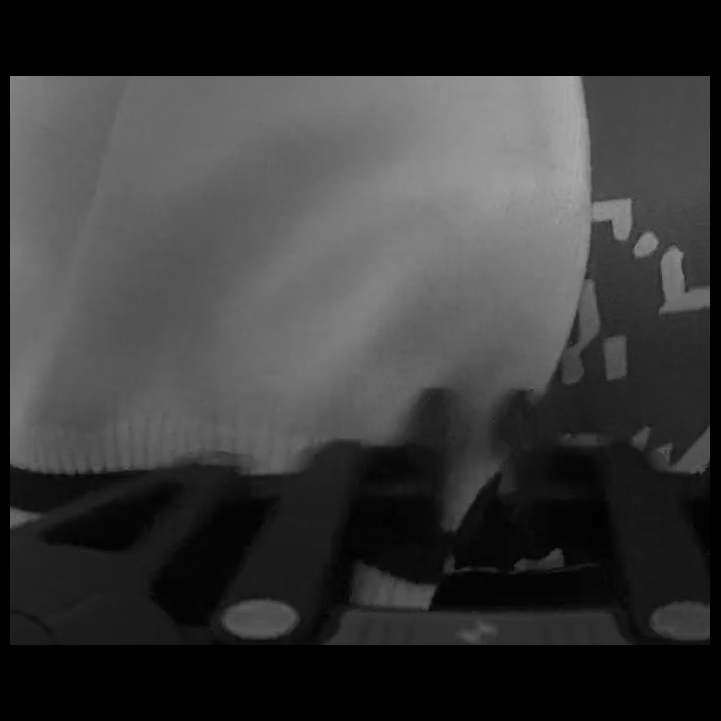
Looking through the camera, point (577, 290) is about 16 centimetres away.
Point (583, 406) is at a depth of 17 centimetres.
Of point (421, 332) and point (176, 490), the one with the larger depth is point (421, 332).
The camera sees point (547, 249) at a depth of 16 centimetres.
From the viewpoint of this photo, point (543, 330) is 17 centimetres away.
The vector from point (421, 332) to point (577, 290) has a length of 4 centimetres.
